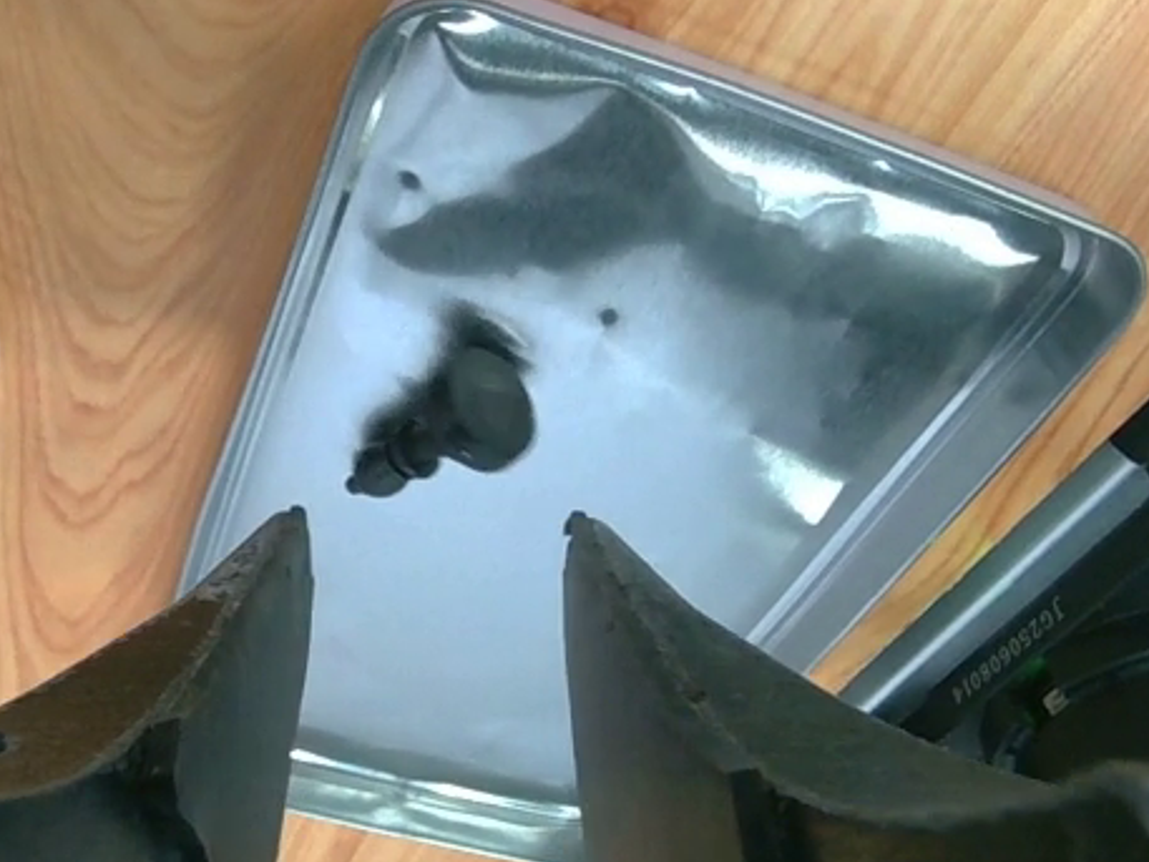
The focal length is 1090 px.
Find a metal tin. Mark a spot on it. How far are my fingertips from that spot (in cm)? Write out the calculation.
Where the fingertips would meet: at (436, 535), depth ≈ 14.9 cm
Metal tin: at (800, 310), depth ≈ 17.2 cm
Forward = object depth − fingertip depth = 17.2 − 14.9 = 2.3 cm
Right of the fingertips ≈ 5.7 cm
Down from the fingertips ≈ -3.3 cm
Total distance = √(forward² + right² + down²) = √(2.3² + 5.7² + (-3.3)²) = 7.0 cm
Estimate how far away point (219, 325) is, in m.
0.179
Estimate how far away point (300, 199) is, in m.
0.163
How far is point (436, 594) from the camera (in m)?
0.220
